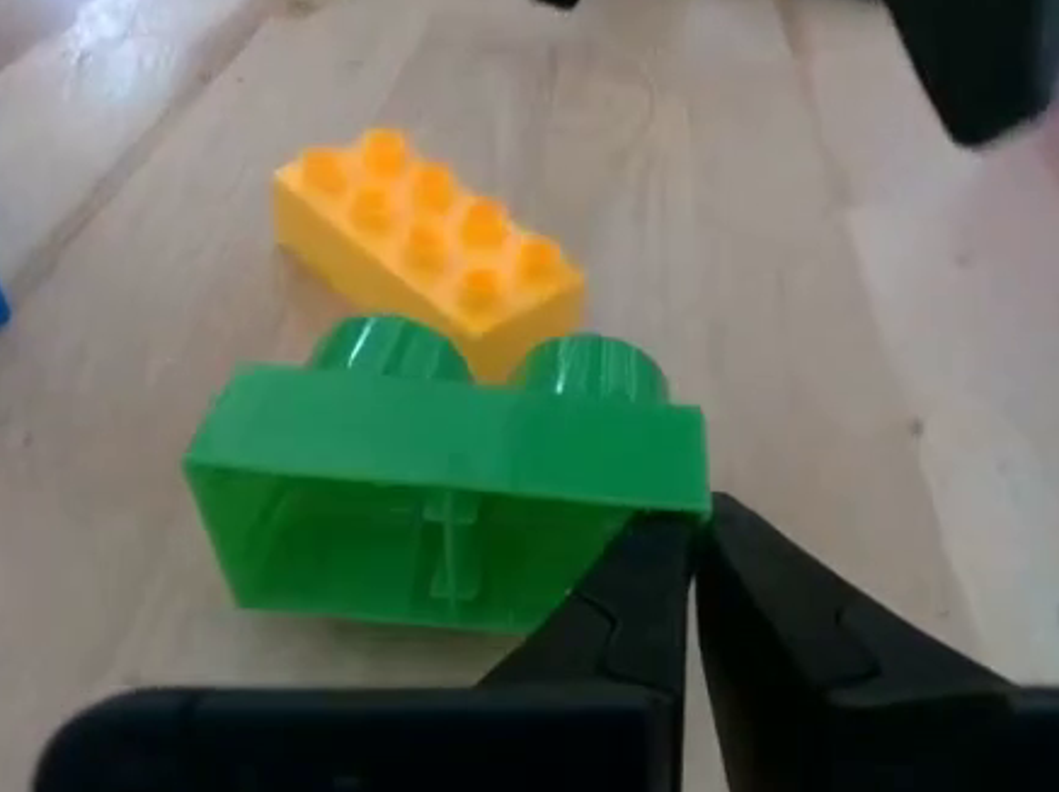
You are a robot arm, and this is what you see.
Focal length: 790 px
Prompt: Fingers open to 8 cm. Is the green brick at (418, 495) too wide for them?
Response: No.

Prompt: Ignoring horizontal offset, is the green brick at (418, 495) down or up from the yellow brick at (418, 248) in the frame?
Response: Down.

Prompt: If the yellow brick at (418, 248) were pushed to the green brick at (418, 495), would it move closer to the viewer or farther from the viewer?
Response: Closer.

